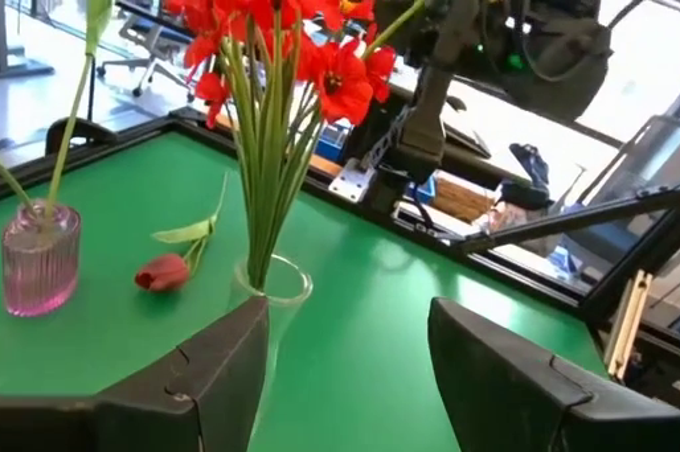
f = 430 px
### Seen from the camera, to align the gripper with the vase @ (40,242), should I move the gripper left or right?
left

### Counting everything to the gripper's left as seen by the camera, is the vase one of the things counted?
yes

